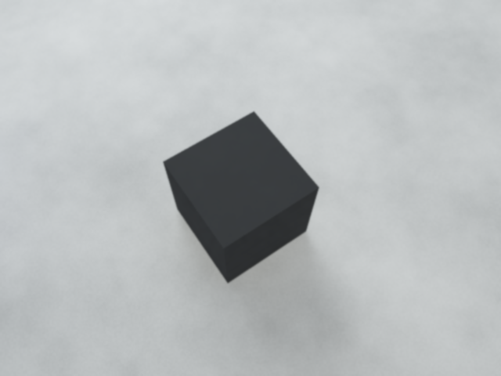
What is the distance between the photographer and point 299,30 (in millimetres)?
301

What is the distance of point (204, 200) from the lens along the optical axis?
0.627ft

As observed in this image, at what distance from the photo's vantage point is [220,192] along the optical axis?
0.19 m

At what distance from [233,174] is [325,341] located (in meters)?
0.09

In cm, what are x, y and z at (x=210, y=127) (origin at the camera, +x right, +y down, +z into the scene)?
(-2.3, -3.4, 26.5)

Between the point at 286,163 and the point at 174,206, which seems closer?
the point at 286,163

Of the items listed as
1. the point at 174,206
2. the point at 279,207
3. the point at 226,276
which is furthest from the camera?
the point at 174,206

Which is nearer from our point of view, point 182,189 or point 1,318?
point 182,189

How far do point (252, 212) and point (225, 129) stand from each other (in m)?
0.04

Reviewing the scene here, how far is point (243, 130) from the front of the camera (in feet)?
0.68

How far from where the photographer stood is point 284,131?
0.867ft

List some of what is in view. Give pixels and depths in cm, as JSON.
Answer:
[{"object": "block", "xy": [241, 194], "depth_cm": 19.3}]

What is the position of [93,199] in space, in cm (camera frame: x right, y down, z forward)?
(-8.1, 0.6, 24.4)

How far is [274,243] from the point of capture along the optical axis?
0.22 meters

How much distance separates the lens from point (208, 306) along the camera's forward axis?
218 mm

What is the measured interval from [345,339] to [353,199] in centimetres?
7.1

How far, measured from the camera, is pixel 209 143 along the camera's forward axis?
0.669 feet

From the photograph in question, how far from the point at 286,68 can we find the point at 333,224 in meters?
0.10
